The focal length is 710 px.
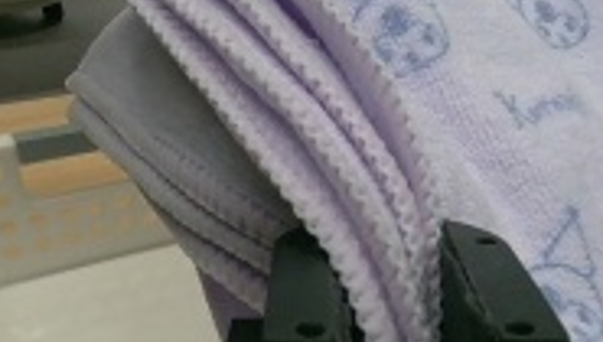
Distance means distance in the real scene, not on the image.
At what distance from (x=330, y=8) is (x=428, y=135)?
0.088 ft

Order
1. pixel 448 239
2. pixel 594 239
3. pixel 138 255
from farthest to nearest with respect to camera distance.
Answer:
pixel 138 255, pixel 594 239, pixel 448 239

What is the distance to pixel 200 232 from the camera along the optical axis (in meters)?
0.101

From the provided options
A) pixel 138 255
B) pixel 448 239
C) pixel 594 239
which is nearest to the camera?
pixel 448 239

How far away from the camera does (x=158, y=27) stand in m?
0.097

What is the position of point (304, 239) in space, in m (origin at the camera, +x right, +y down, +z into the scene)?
(0.000, 0.009, 0.094)

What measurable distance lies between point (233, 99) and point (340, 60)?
1.7 cm

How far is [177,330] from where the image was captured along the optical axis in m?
0.360

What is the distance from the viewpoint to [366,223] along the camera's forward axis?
0.091 m

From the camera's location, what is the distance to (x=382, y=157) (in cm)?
9.6

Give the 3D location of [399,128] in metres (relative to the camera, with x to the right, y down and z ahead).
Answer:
(0.014, -0.006, 0.099)

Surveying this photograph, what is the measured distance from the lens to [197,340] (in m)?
0.356

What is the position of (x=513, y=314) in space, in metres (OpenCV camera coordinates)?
(0.023, 0.016, 0.076)

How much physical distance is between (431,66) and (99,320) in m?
0.285

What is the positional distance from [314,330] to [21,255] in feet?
1.083

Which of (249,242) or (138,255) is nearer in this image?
(249,242)

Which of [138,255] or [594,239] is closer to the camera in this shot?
[594,239]

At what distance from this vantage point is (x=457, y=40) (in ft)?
0.437

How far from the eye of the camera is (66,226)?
0.374 m

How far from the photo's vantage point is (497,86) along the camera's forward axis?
0.431 feet

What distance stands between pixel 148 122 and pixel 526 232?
0.062 m
